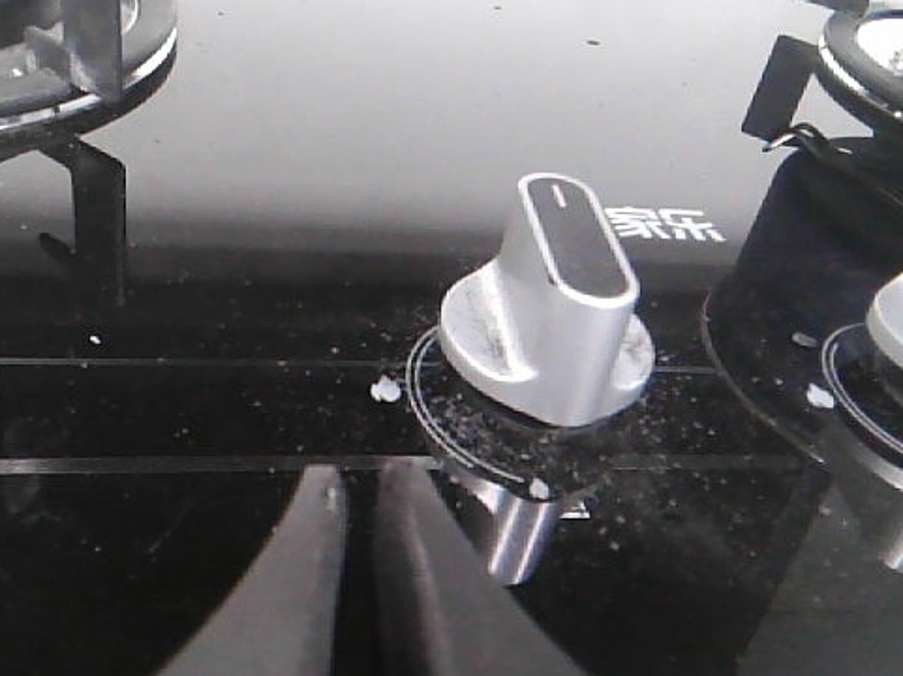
<question>Can you tell whether the silver knob located at (543, 331) is broader than 7 centimetres?</question>
<answer>No.</answer>
<question>depth of the silver knob located at (543, 331)
Spell it out.</question>
<answer>Seventeen centimetres.</answer>
